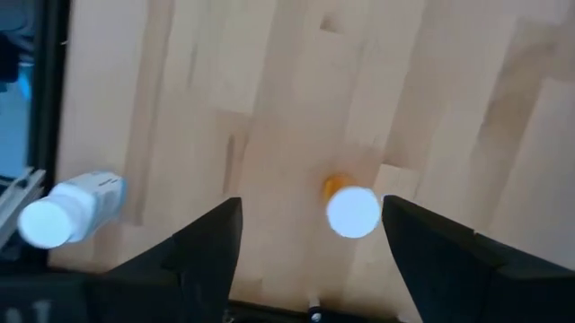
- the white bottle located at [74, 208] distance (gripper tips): 22.5 cm
